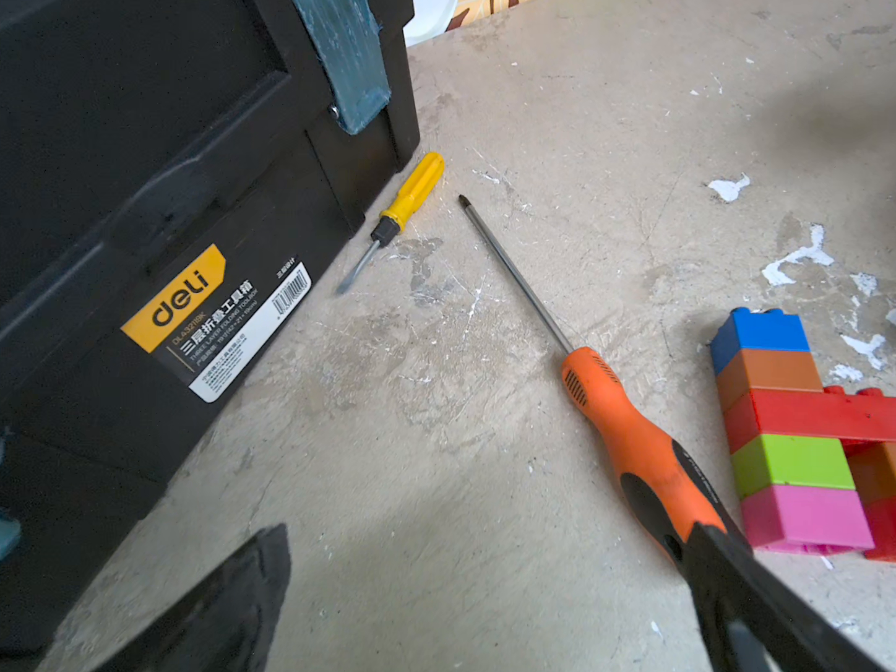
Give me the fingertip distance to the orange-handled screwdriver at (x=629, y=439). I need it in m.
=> 0.108m.
